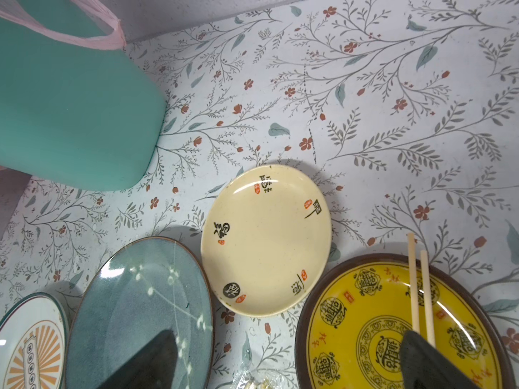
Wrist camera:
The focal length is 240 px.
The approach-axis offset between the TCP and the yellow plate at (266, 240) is 6.4 inches.
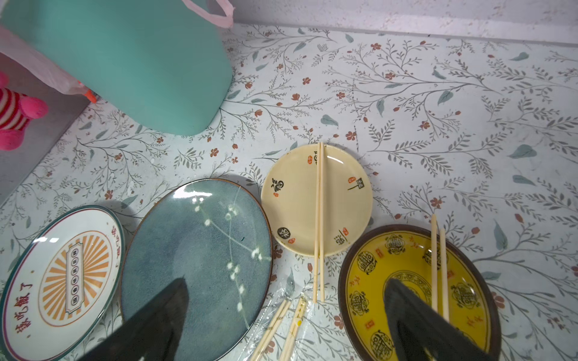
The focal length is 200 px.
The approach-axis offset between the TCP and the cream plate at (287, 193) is 7.8 inches.
